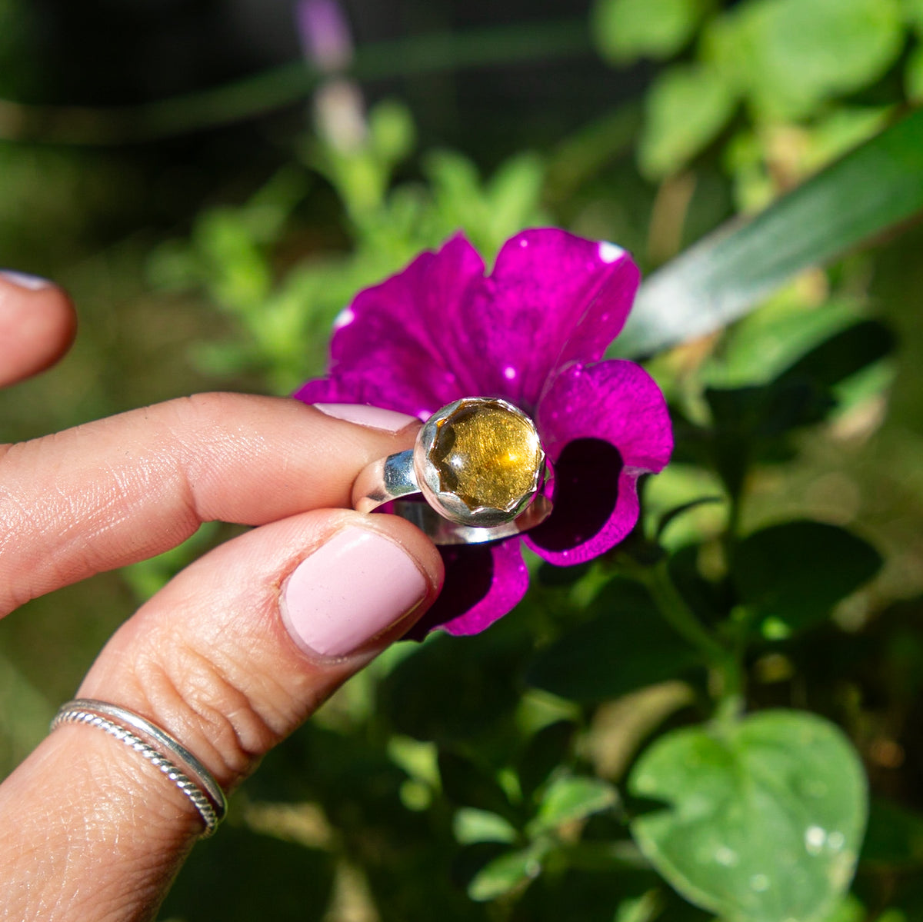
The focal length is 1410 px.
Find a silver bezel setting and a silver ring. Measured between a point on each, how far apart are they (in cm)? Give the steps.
Silver bezel setting: at (451, 497), depth: about 13.8 cm
Silver ring: at (465, 474), depth: about 13.8 cm
Offset in the image plane: about 0.3 cm
Depth offset = 13.8 - 13.8 = 0.0 cm
Straight-line distance = sqrt(offset in the image plane^2 + depth offset^2) = sqrt(0.3^2 + 0.0^2) = 0.3 cm
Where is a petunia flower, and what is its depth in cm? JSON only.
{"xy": [527, 369], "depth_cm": 16.3}
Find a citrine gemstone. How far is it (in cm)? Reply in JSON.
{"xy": [488, 455], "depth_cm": 13.8}
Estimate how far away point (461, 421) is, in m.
0.140
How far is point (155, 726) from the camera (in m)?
0.154
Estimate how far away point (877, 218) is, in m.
0.209
